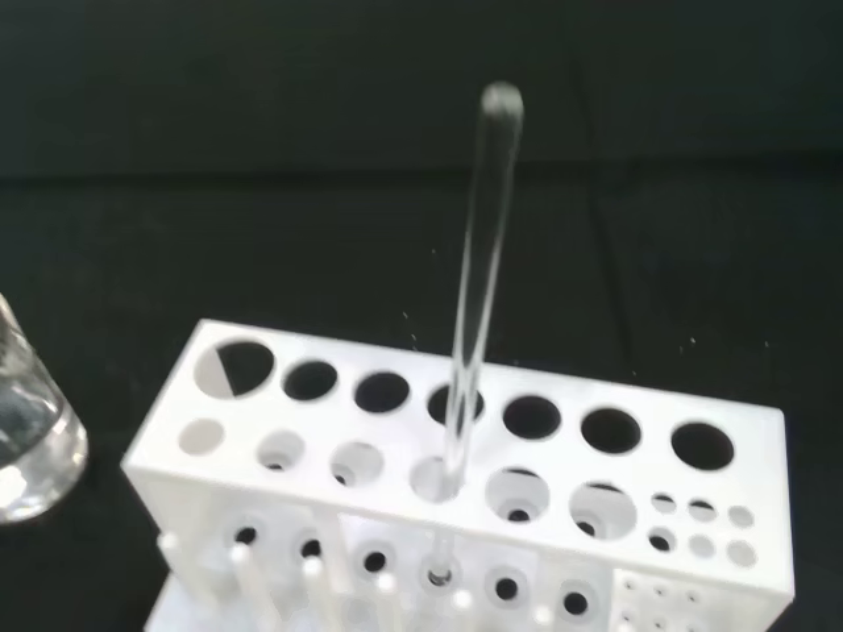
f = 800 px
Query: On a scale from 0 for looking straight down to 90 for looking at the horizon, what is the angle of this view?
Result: Approx. 41 deg
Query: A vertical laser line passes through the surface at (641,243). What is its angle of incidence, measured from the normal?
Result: Approx. 0 deg
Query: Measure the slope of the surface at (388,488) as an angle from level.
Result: Approx. 2 deg
